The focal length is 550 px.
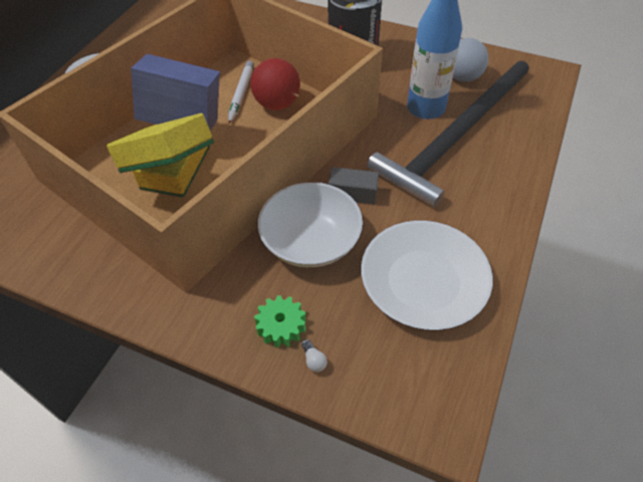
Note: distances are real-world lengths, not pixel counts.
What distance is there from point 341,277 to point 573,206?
4.536 feet

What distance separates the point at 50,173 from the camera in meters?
0.700

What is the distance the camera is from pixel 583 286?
160.8 centimetres

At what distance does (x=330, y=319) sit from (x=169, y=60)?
41.1cm

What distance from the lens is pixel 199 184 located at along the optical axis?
0.762 metres

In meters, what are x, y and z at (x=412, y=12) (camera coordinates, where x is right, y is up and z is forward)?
(0.410, 1.031, 2.482)

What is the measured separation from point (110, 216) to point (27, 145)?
147 mm

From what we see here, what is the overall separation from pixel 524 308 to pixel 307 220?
1.059m

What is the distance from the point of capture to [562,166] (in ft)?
6.232

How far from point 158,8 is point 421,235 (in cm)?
70.2

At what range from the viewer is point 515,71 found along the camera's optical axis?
0.868m

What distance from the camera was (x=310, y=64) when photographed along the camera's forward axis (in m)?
0.853

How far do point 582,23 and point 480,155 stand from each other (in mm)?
2037

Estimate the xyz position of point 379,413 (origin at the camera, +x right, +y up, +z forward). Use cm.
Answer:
(6.0, -17.9, 57.1)

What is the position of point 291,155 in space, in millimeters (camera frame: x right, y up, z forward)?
(-38, 109, 698)

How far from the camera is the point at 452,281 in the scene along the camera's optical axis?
0.661 metres

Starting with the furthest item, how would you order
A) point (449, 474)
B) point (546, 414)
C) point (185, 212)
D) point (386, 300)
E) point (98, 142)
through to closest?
1. point (546, 414)
2. point (98, 142)
3. point (386, 300)
4. point (185, 212)
5. point (449, 474)

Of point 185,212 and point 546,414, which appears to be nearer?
point 185,212

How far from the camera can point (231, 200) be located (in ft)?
2.098

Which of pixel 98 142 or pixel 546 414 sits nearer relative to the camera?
pixel 98 142

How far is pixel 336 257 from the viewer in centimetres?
64.1

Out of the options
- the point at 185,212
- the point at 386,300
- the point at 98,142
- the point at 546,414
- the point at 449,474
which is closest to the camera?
the point at 449,474
